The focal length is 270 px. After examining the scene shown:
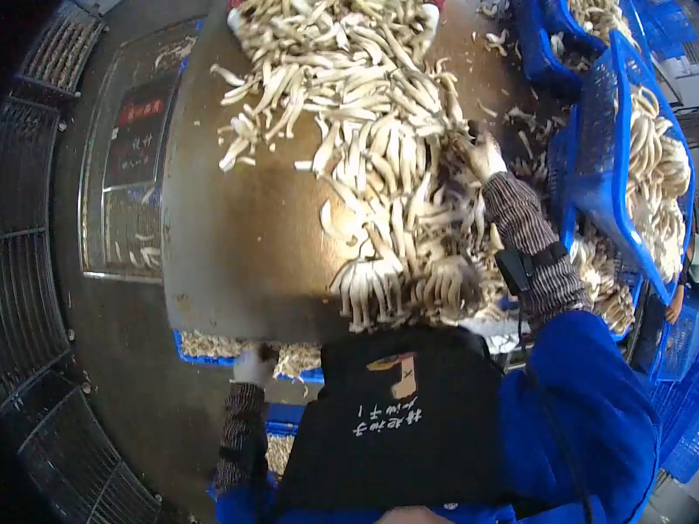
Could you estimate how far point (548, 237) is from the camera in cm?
31.5

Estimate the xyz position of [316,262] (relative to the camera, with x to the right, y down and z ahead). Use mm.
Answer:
(-68, 1, 551)

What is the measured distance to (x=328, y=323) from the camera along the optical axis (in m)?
0.564

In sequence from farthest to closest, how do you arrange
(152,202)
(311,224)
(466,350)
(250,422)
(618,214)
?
(152,202), (311,224), (466,350), (250,422), (618,214)

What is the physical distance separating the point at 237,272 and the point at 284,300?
121 mm

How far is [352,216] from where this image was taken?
21.04 inches

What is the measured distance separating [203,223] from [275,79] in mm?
345

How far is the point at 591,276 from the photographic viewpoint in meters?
0.456

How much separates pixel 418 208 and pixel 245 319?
1.464ft

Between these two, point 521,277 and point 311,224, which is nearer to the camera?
point 521,277

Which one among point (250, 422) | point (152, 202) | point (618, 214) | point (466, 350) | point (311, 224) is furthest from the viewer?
point (152, 202)

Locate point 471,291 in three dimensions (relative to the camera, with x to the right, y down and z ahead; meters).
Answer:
(0.257, 0.064, 0.525)

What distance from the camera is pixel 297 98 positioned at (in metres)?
0.471

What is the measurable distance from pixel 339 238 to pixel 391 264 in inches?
4.64

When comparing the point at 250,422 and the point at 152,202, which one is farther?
the point at 152,202

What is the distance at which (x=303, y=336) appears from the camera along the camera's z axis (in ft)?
1.903

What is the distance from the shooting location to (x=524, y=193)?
0.335 m

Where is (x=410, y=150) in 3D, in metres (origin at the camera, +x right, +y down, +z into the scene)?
(0.117, -0.221, 0.490)

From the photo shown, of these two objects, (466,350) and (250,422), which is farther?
(466,350)

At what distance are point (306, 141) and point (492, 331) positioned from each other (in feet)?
3.072

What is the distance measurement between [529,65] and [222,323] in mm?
1067

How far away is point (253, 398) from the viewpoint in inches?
17.15

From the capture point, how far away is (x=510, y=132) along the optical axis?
0.525 m
